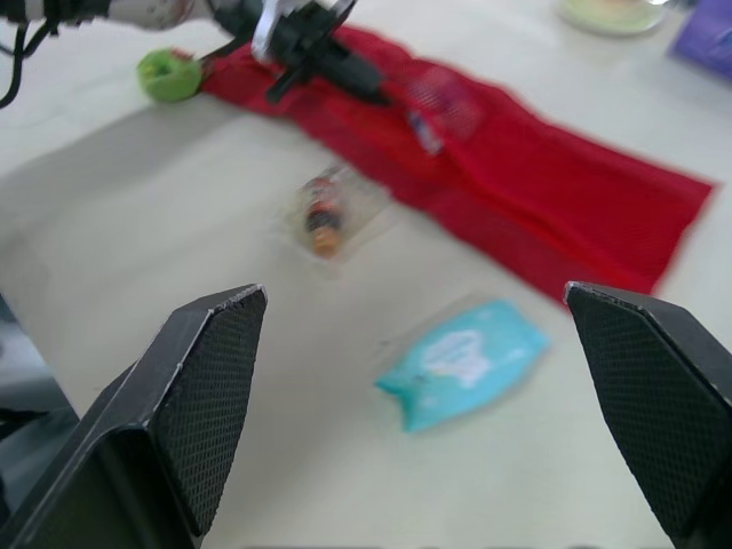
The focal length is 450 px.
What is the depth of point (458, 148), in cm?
35.9
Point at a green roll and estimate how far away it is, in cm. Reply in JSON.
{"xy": [169, 73], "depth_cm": 40.8}
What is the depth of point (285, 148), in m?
0.379
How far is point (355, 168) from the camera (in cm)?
36.6
